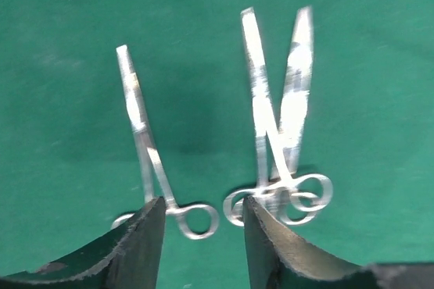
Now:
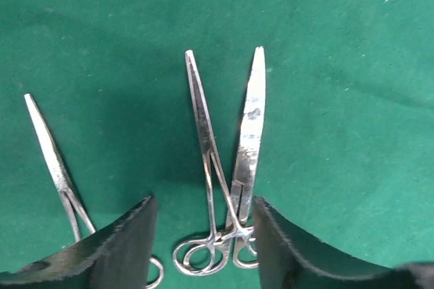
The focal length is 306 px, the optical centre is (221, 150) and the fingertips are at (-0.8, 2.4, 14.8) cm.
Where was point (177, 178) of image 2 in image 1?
[235, 126]
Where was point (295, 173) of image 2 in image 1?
[338, 128]
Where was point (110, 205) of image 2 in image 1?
[179, 148]
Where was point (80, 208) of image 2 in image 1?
[153, 151]
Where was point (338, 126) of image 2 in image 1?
[377, 82]
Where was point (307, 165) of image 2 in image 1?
[349, 120]
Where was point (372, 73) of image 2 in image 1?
[406, 31]
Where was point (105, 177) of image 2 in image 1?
[176, 122]
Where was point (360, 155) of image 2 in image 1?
[399, 113]
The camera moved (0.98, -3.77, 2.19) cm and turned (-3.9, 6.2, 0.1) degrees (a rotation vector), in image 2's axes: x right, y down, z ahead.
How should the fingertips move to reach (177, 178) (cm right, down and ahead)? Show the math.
Same point in image 1: (235, 126)
Lens distortion: small
Corrected for the turn = (235, 126) rotated by (3.9, -6.2, -0.1) degrees = (202, 105)
Parallax in y = 105 - 178 = -73 px
Pixels from centre = 105 - 150 = -45 px
Depth = (focal length · move down - pixels from centre · move ahead) / parallax = (306 · (-3.77) - (-45) · 2.19) / (-73) = (-1153.62 - (-98.55)) / (-73) = -1055.07 / (-73) = 14.5 cm
Right of the camera = (x - centre x) · depth / focal length = (177 - 221) · 14.5 / 306 = -2.1 cm
Down from the camera = (y - centre y) · depth / focal length = (178 - 150) · 14.5 / 306 = 1.3 cm
From the fingertips = (right, down, depth) - fingertips = (-2.1, 1.3, 14.5) - (-0.8, 2.4, 14.8) = (-1.3, -1.1, -0.3) cm
Is that point where the fingertips would close? maybe
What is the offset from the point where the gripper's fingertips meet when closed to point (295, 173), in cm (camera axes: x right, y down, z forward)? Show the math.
Same point in image 1: (338, 128)
Lens distortion: small
Corrected for the turn = (338, 128) rotated by (3.9, -6.2, -0.1) degrees = (302, 108)
Parallax in y = 108 - 173 = -65 px
Pixels from centre = 108 - 150 = -42 px
Depth = (focal length · move down - pixels from centre · move ahead) / parallax = (306 · (-3.77) - (-42) · 2.19) / (-65) = (-1153.62 - (-91.98)) / (-65) = -1061.64 / (-65) = 16.3 cm
Right of the camera = (x - centre x) · depth / focal length = (295 - 221) · 16.3 / 306 = 3.9 cm
Down from the camera = (y - centre y) · depth / focal length = (173 - 150) · 16.3 / 306 = 1.2 cm
From the fingertips = (right, down, depth) - fingertips = (3.9, 1.2, 16.3) - (-0.8, 2.4, 14.8) = (4.7, -1.2, 1.5) cm
Is that point where the fingertips would close? no
